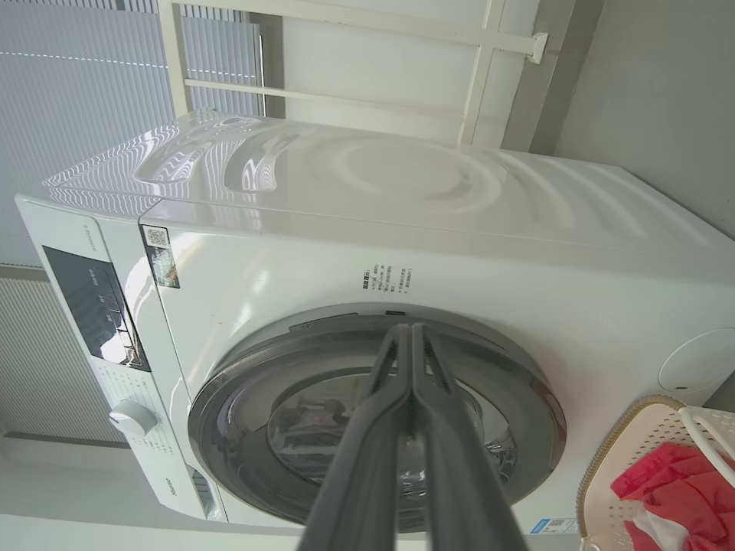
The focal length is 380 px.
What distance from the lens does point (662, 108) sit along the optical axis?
69.5 cm

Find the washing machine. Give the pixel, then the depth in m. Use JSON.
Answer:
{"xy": [369, 177], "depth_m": 0.524}

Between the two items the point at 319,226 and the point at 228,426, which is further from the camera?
the point at 228,426

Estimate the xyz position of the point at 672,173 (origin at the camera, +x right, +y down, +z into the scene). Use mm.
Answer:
(557, -189, 648)

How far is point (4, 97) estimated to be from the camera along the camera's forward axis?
1.199 m

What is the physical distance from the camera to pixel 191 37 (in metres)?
1.122

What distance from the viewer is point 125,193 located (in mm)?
428

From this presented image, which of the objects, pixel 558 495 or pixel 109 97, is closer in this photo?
pixel 558 495

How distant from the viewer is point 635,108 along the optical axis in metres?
0.788

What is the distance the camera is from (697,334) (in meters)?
0.383

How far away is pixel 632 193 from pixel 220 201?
620 mm

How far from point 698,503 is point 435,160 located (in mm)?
578

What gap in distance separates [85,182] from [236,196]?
163mm

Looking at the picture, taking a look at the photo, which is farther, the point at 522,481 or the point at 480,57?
the point at 480,57

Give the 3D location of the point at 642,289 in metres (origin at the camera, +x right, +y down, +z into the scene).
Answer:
(0.286, 0.014, 0.366)

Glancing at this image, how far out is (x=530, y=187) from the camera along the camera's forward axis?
21.88 inches

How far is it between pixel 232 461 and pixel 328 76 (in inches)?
43.66

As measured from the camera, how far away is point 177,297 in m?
0.423
